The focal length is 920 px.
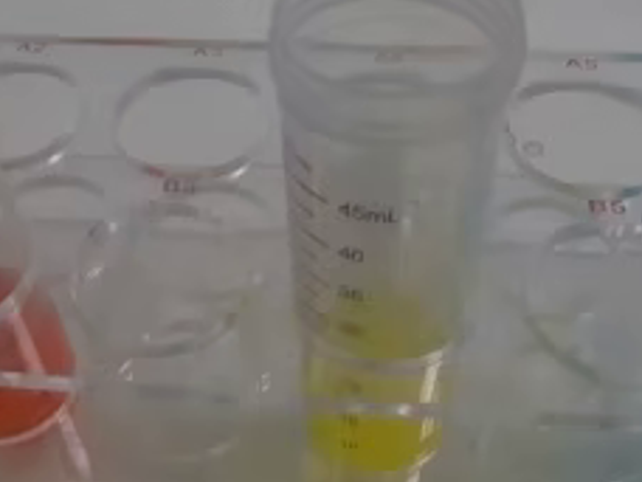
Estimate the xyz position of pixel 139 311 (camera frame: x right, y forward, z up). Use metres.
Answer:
(-0.035, 0.171, -0.013)

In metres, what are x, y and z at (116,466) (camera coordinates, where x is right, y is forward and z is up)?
(-0.045, 0.198, -0.050)

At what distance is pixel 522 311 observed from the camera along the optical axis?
20.7 cm

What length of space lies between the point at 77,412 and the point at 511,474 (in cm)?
9.3

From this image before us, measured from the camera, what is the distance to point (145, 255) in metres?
0.17

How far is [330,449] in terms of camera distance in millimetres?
182

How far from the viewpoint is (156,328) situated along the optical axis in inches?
6.91

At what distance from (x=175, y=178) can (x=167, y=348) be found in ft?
0.12

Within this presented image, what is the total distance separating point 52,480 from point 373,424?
0.255ft

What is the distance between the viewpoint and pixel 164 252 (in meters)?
0.17

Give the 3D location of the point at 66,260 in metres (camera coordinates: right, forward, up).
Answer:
(-0.045, 0.156, -0.004)

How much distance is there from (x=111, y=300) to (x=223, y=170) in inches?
1.24

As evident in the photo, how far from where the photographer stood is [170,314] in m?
0.18

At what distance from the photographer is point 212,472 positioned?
7.82 inches

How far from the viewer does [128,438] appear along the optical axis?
0.19 metres

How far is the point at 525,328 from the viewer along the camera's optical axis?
0.20m
